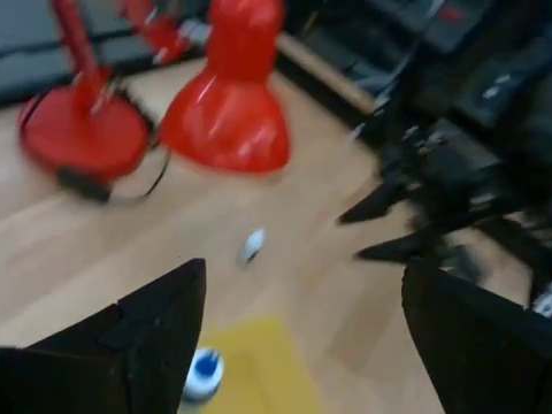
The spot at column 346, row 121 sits 768mm from the camera.
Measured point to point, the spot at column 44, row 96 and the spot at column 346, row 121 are 540mm apart.
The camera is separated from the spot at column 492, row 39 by 583mm.
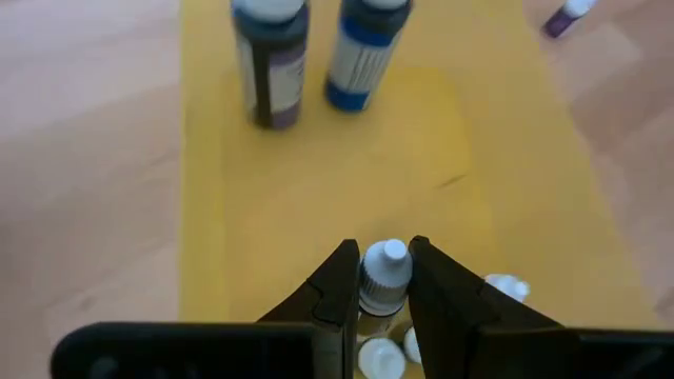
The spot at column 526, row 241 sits 223mm from the camera.
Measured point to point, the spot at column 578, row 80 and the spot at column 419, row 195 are 196mm apart.
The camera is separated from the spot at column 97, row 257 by 172mm.
